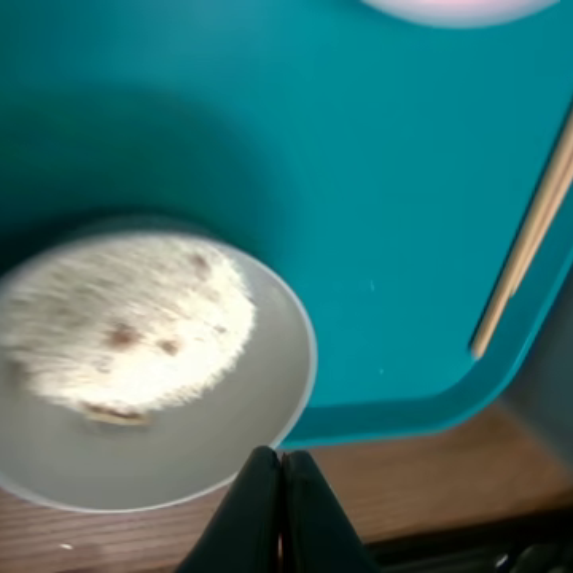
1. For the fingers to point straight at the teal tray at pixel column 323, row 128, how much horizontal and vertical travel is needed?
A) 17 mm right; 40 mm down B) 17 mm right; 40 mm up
B) 17 mm right; 40 mm up
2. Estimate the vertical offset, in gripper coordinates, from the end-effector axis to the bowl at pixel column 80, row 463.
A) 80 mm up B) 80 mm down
B) 80 mm down
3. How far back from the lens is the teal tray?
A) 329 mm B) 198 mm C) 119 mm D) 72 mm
B) 198 mm
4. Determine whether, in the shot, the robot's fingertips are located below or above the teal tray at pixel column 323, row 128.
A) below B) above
A) below
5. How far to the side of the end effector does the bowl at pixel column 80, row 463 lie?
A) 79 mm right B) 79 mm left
B) 79 mm left
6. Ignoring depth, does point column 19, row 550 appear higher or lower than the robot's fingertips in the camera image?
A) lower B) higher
A) lower
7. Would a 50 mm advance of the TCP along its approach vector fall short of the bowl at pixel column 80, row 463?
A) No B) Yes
B) Yes
